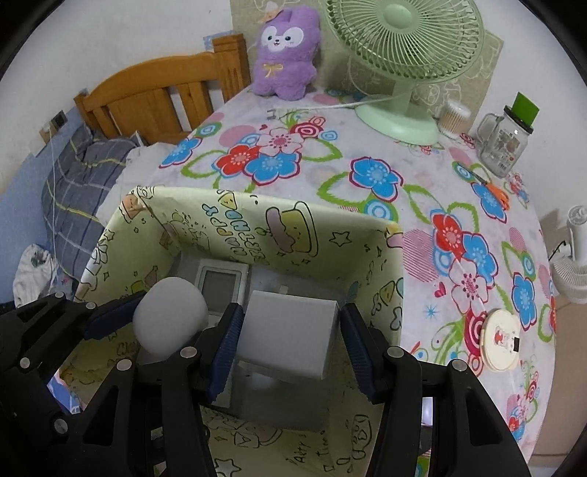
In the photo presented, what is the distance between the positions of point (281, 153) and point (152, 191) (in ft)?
0.655

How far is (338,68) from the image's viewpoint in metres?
0.369

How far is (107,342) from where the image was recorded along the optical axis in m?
0.118

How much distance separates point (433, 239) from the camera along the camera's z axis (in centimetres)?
22.4

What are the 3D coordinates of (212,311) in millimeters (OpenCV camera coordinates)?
(-62, 47, 165)

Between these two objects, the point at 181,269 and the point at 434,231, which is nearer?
the point at 181,269

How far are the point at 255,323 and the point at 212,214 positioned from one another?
7.7cm

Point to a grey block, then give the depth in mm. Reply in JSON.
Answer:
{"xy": [290, 339], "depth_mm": 97}

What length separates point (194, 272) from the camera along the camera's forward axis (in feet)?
0.657

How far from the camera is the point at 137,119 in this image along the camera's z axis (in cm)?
59.5

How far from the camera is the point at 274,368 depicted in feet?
0.306

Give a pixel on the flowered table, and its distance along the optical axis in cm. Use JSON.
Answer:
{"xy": [367, 147], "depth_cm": 30.1}

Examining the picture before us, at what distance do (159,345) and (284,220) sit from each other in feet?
0.353

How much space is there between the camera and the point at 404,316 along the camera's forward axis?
0.186 metres

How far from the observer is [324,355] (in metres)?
0.091

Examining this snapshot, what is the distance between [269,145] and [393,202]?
19.0 cm

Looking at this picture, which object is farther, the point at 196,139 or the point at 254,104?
the point at 254,104

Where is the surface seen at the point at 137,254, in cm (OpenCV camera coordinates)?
(-12.5, 0.2, 15.2)

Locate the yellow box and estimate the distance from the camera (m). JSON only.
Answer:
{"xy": [257, 235], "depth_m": 0.152}

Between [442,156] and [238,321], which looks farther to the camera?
[442,156]
